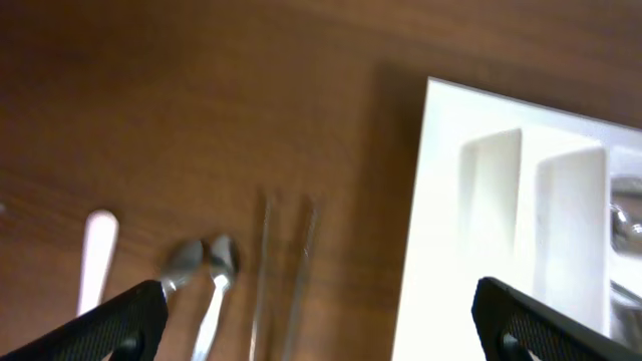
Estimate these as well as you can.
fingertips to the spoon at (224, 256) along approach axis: 0.149 m
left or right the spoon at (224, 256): Left
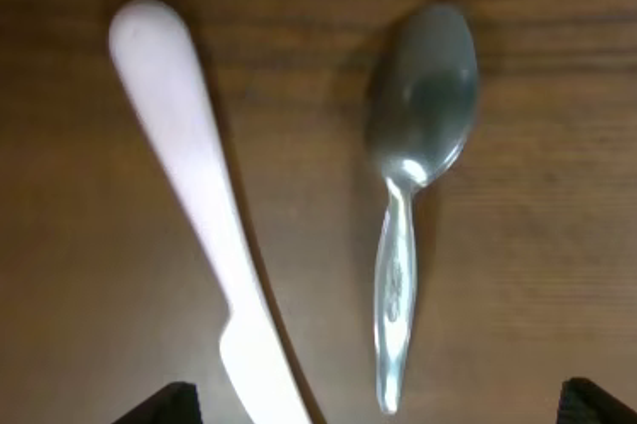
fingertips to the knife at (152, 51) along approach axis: 0.083 m
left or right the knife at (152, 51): Left
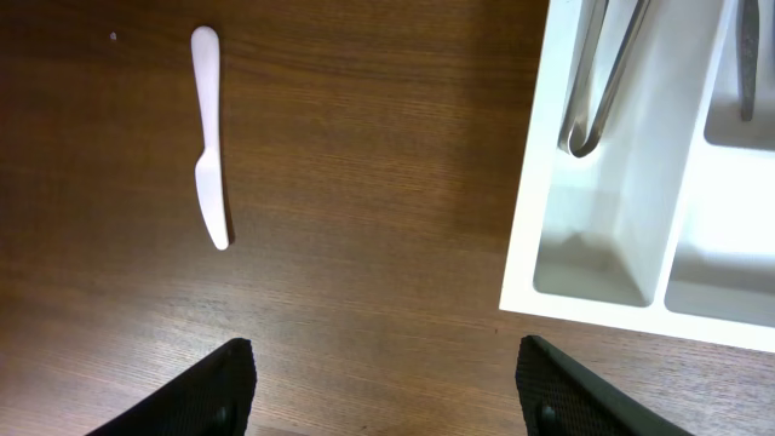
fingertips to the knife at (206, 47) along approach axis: 0.262 m
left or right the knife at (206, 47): Left
